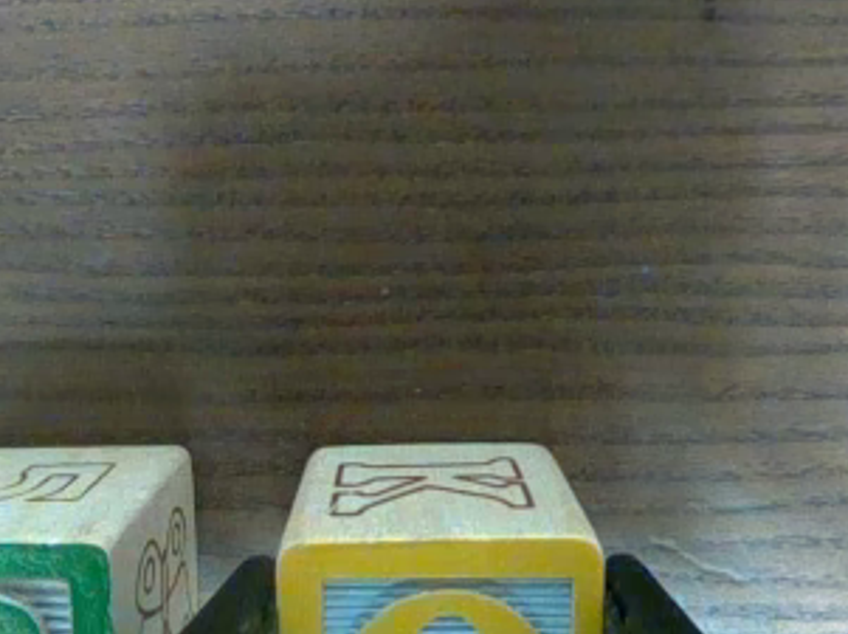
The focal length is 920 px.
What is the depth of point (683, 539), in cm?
11.2
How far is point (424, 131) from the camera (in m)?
0.106
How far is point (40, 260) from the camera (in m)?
0.108
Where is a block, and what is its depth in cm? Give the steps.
Position in the image: (438, 548)
Opposite edges: (280, 621), (601, 621)
Size in the image = 601 - 280 = 321 px
Real size ≈ 2.8 cm
Depth = focal length * real size / size in the image = 920 * 2.8 / 321 = 8.0 cm
